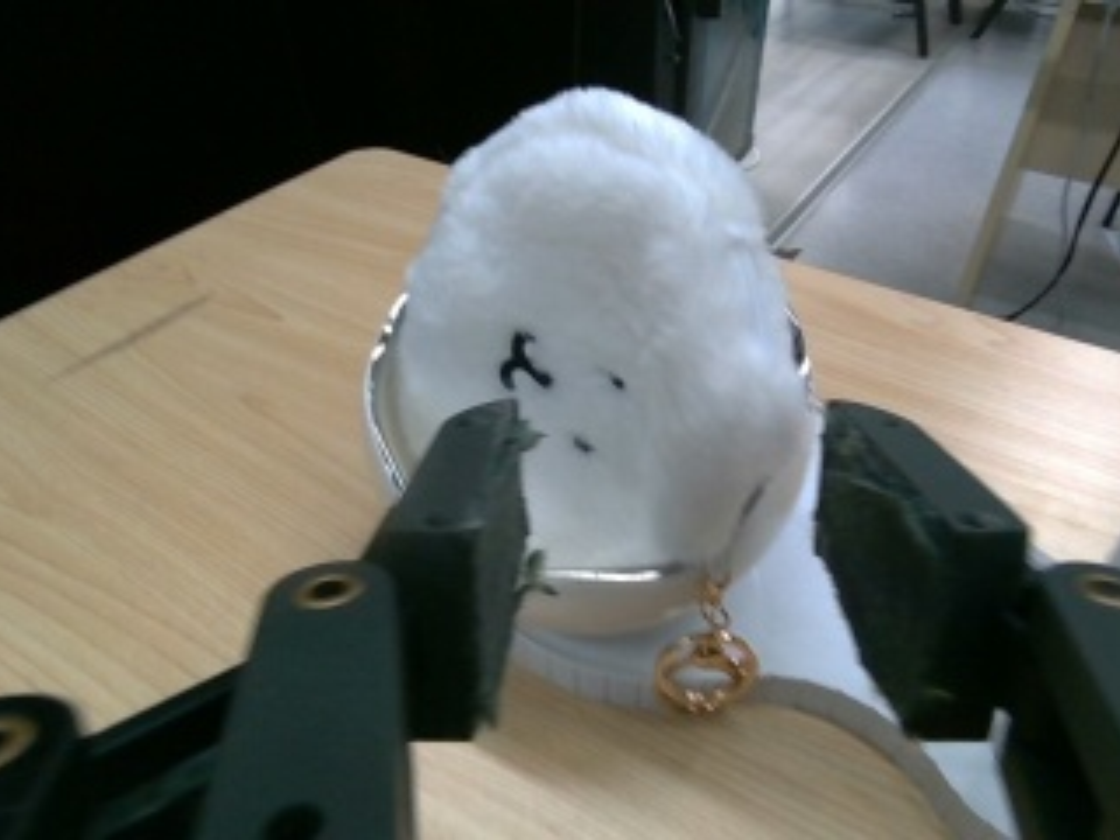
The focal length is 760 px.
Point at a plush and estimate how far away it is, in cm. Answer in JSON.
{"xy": [600, 295], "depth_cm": 19.3}
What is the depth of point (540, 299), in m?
0.203
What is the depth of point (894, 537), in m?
0.078
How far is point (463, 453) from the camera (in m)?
0.085
